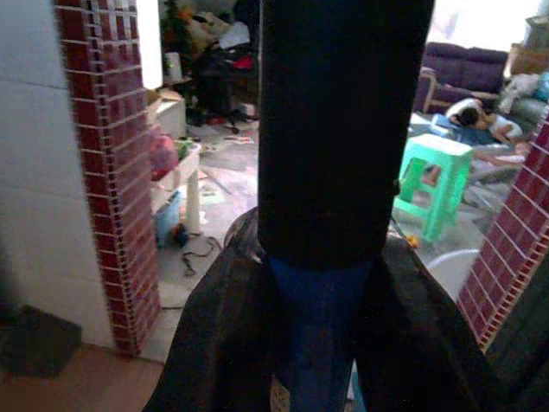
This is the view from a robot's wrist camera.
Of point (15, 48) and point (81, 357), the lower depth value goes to point (15, 48).
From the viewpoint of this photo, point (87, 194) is 722 mm away.
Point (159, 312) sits 1071 mm from the camera.
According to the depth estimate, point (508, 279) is 749 mm from the camera.
